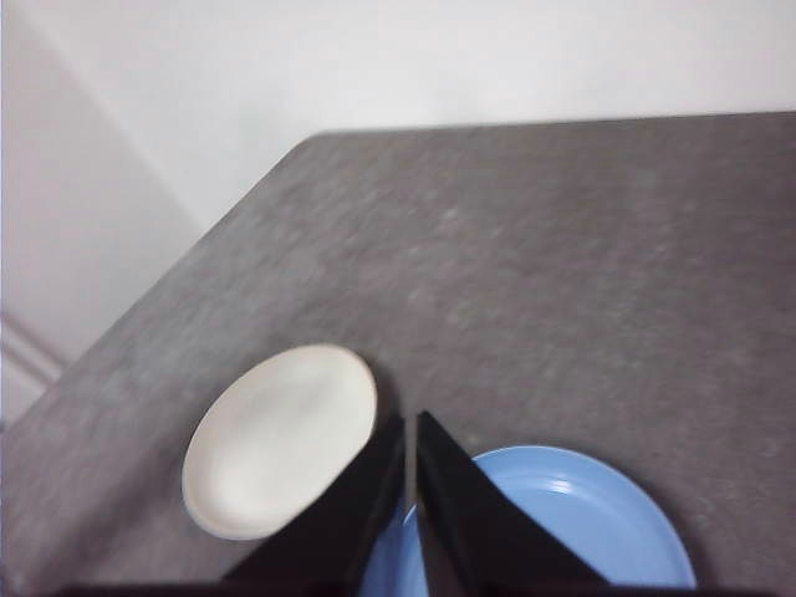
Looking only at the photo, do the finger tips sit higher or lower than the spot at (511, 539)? higher
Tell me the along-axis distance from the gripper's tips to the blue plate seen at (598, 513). 20.4 centimeters
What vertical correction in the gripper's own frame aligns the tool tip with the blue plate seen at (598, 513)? down 20.8 centimeters
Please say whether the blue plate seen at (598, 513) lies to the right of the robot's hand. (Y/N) Y
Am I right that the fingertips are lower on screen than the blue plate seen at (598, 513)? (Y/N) N
